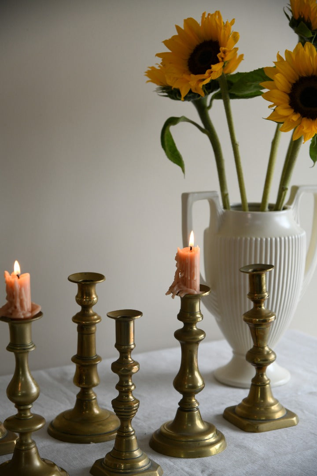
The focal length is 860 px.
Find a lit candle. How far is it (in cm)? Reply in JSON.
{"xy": [186, 271], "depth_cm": 106.0}
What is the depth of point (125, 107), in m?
1.44
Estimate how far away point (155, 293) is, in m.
1.52
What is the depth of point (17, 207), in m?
1.37
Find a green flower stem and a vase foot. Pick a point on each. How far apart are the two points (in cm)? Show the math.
Green flower stem: at (233, 139), depth ≈ 129.7 cm
Vase foot: at (247, 373), depth ≈ 133.1 cm
Offset in the image plane ≈ 35.7 cm
Depth offset = 133.1 - 129.7 = 3.4 cm
Distance = √(offset in the image plane² + depth offset²) = √(35.7² + 3.4²) = 35.9 cm
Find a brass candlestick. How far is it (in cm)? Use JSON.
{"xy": [188, 384], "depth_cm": 109.7}
